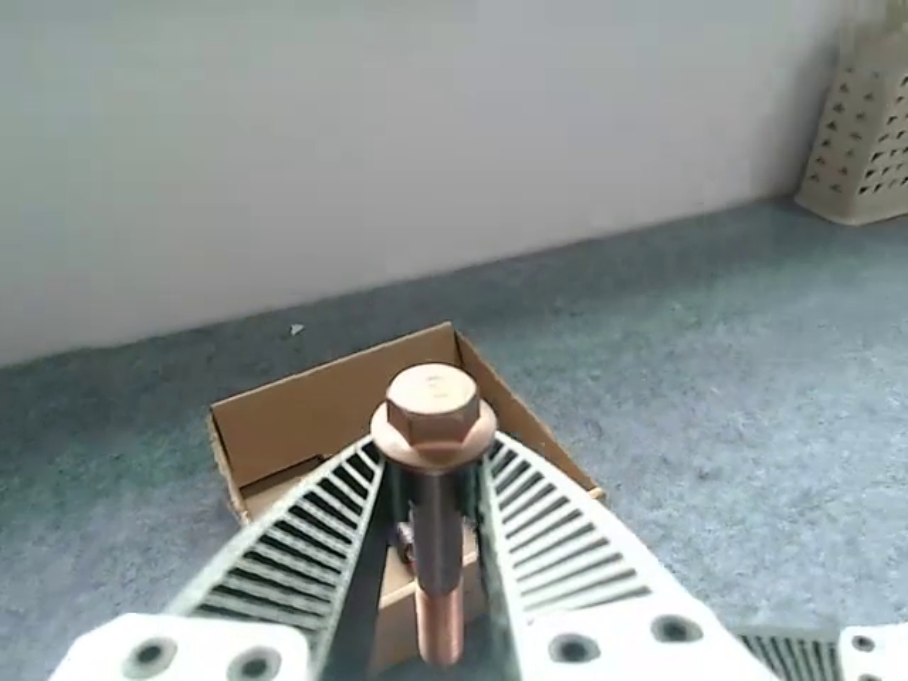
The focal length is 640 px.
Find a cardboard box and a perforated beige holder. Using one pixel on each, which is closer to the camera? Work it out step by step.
Cardboard box: at (278, 429), depth ≈ 36.4 cm
Perforated beige holder: at (856, 176), depth ≈ 56.4 cm
Compare the depths: 36.4 < 56.4
Closer: cardboard box
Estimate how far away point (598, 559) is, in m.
0.090
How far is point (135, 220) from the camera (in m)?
0.440
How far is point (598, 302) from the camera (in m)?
0.509
